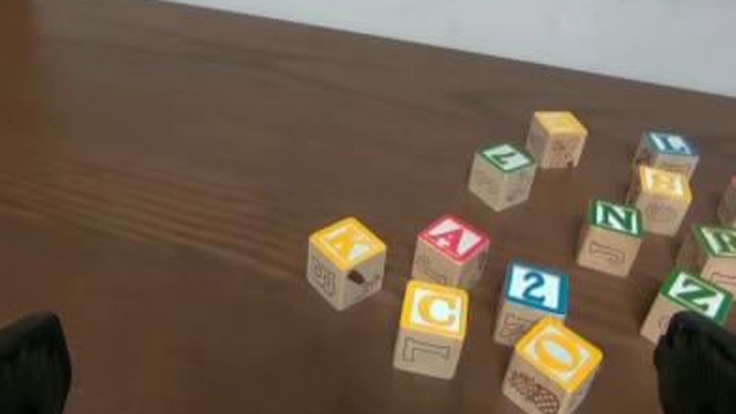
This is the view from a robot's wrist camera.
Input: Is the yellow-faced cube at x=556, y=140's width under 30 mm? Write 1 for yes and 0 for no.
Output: 0
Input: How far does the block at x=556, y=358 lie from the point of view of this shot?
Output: around 265 mm
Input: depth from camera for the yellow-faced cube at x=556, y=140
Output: around 433 mm
